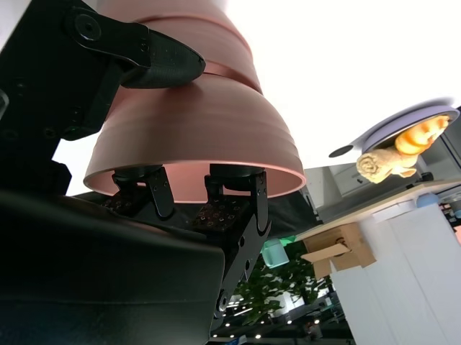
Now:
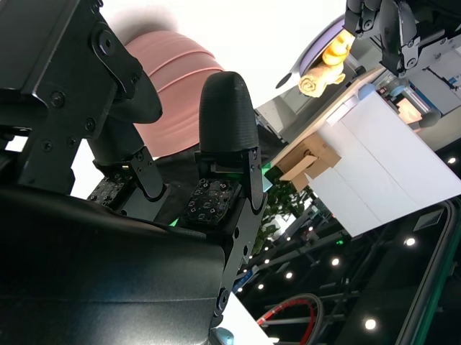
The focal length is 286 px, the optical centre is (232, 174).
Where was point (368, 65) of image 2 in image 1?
[438, 174]
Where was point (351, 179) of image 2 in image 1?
[380, 288]
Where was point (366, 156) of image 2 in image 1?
[406, 270]
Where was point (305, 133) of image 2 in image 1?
[345, 219]
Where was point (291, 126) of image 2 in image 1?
[332, 207]
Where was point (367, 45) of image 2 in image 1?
[442, 154]
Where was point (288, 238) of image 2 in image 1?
[289, 322]
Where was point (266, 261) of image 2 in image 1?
[258, 336]
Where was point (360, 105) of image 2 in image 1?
[416, 212]
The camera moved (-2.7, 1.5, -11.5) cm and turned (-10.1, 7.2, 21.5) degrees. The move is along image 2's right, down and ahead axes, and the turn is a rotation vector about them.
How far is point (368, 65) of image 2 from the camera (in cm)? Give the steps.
Match in image 1: (438, 174)
Lens distortion: small
Corrected for the turn = (438, 174) rotated by (10.1, -7.2, -21.5) degrees = (372, 59)
Shift in y = 59 - 65 = -6 px, too small to triangulate
Depth by eye ≈ 200.1 cm
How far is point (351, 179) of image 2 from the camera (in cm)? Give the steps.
Match in image 1: (380, 288)
Lens distortion: small
Corrected for the turn = (380, 288) rotated by (10.1, -7.2, -21.5) degrees = (353, 180)
Shift in x = 353 - 351 = 2 px, too small to triangulate
Depth by eye ≈ 223.1 cm
